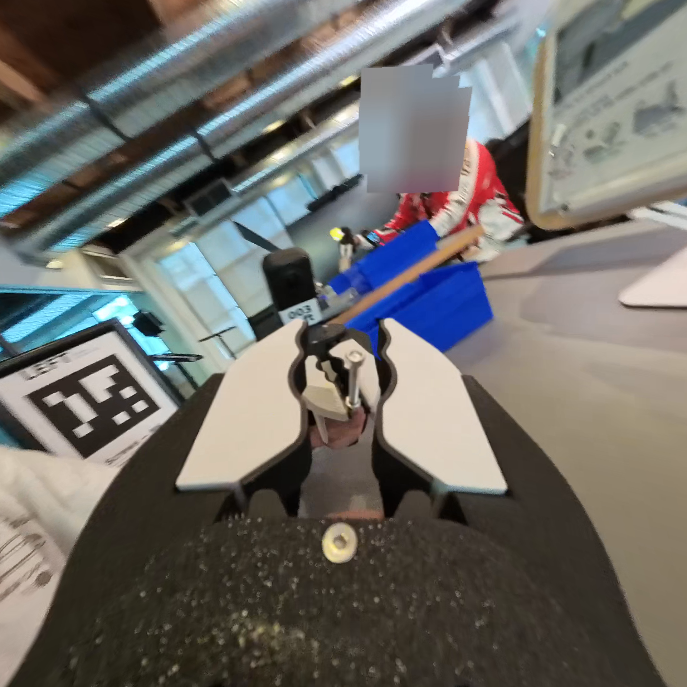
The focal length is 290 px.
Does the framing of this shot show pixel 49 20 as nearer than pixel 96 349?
No

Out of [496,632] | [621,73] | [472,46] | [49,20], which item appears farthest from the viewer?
[472,46]

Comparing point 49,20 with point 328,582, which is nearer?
point 328,582

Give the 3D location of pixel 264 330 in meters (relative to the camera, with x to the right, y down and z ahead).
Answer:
(-0.743, -0.124, 2.727)

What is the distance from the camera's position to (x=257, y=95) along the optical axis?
2.835m

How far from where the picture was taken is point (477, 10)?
14.178ft

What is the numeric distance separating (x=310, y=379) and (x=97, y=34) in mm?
3608

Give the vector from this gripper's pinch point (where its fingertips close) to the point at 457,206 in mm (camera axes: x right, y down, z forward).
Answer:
(483, -571, 1076)

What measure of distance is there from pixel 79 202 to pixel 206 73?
178.7 centimetres

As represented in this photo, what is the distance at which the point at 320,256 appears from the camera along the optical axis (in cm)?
399.0

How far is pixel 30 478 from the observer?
1.149 ft

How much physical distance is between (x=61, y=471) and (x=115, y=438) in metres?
0.216

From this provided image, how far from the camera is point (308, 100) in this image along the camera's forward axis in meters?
3.172

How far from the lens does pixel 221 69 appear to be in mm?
2337

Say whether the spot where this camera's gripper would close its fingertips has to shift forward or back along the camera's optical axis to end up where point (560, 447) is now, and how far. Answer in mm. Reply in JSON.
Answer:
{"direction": "forward", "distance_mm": 77}

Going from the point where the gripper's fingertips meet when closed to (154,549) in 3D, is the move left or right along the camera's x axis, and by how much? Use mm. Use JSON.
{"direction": "left", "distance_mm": 33}

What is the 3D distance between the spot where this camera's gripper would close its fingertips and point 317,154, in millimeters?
5372

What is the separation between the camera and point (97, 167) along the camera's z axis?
2.964m

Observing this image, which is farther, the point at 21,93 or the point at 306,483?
the point at 21,93

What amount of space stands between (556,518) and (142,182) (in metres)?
3.901

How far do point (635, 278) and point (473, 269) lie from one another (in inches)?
7.43

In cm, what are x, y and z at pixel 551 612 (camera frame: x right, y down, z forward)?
(3.0, 3.9, 4.2)

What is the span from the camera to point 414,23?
308.1 centimetres

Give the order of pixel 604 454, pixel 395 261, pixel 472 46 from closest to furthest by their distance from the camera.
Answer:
1. pixel 604 454
2. pixel 395 261
3. pixel 472 46

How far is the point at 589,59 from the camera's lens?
27.5cm

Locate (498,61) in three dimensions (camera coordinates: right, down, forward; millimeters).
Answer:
(2592, -4721, 4817)

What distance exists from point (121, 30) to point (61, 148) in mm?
1045
